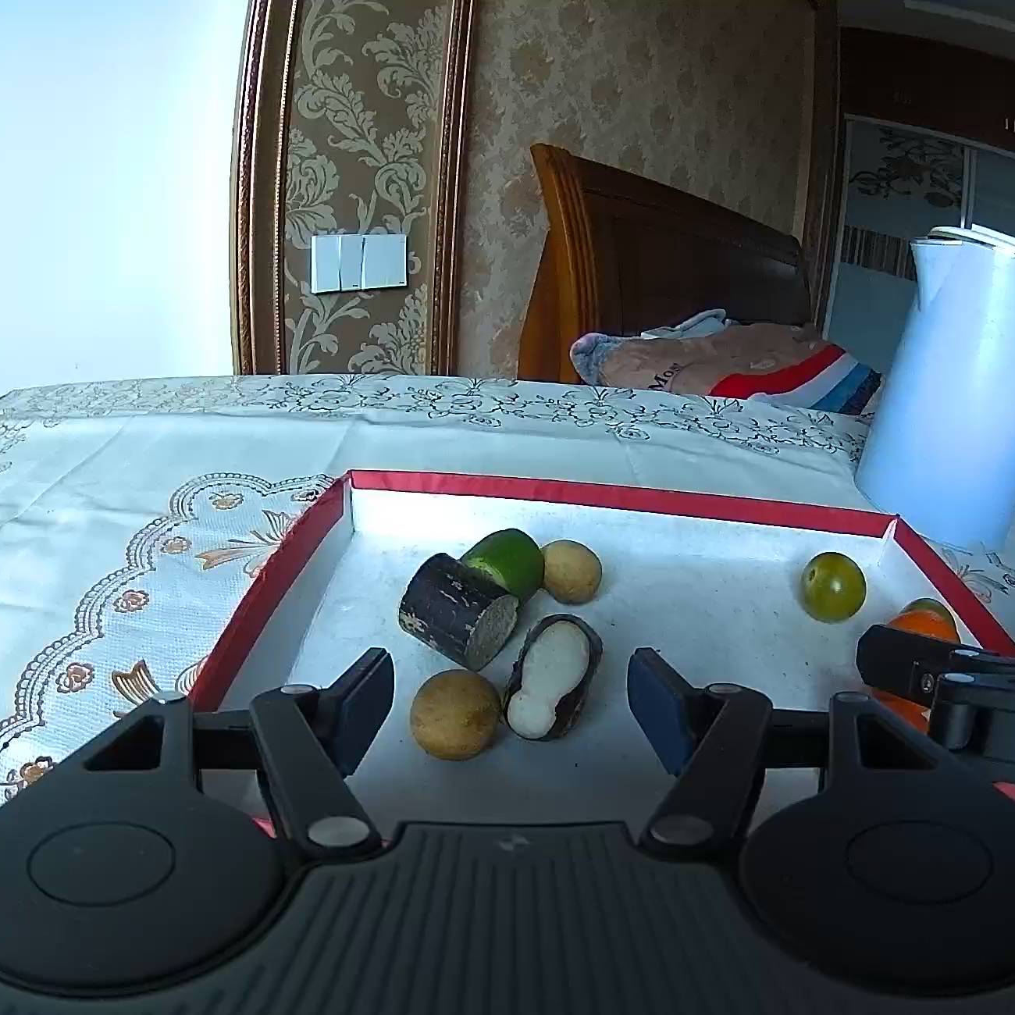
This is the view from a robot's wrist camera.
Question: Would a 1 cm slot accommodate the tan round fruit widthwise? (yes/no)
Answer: No

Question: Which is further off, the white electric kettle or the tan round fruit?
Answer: white electric kettle

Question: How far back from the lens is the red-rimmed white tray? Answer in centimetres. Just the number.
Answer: 29

